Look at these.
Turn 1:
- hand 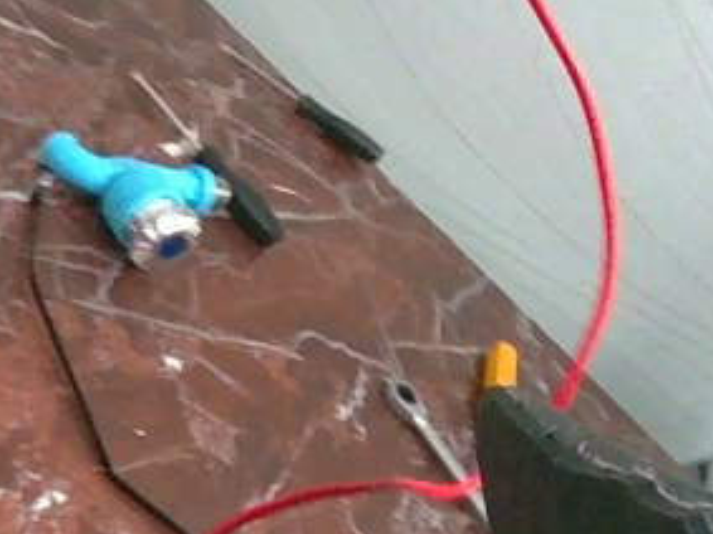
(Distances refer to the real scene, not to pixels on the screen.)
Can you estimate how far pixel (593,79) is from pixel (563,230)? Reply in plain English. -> Looks like 11.7 centimeters.
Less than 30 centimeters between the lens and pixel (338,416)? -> no
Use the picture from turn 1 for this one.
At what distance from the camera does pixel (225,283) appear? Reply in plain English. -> It's about 52.1 centimeters away.
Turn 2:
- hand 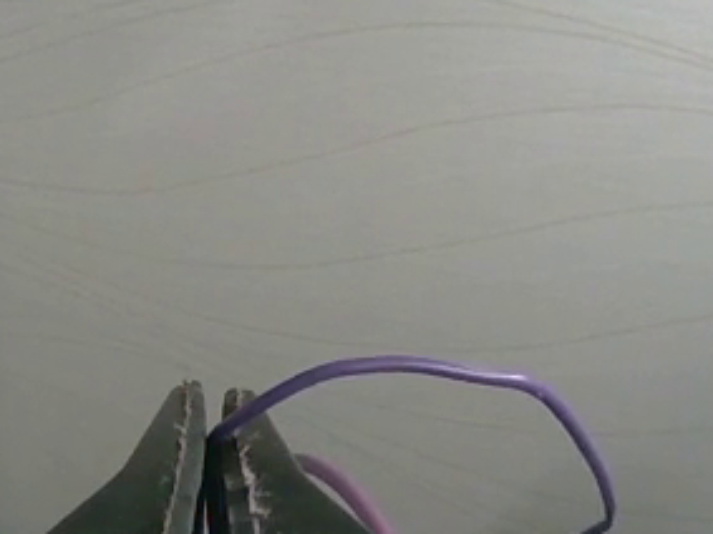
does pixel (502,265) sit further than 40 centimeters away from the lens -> yes
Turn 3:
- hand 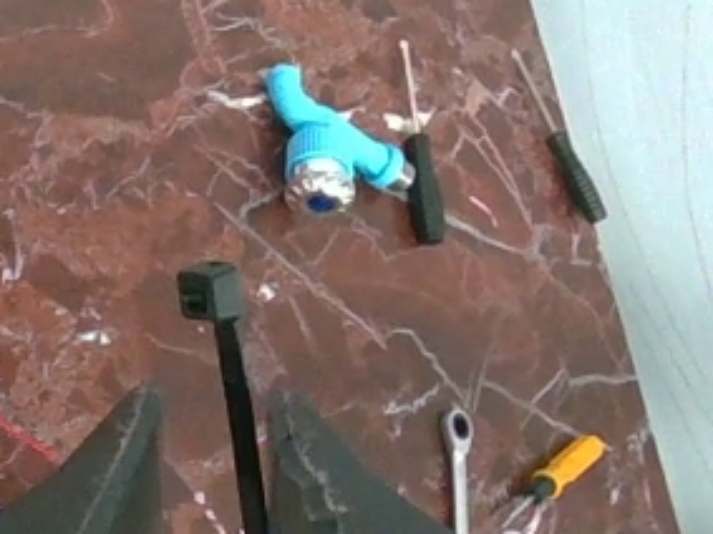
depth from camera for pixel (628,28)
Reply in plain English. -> I'd estimate 83.0 centimeters.
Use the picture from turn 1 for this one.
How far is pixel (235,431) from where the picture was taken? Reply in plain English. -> About 44.6 centimeters from the camera.
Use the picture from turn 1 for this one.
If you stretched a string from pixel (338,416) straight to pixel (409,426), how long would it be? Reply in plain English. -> My estimate is 5.4 centimeters.
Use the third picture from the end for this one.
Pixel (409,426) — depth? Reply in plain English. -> Estimated at 54.4 centimeters.
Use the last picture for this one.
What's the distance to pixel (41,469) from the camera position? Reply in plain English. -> Maybe 40.5 centimeters.
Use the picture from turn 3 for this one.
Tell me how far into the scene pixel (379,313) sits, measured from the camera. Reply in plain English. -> Depth: 58.4 centimeters.
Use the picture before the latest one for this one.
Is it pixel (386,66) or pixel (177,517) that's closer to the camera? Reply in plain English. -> Pixel (177,517) is the nearer one.
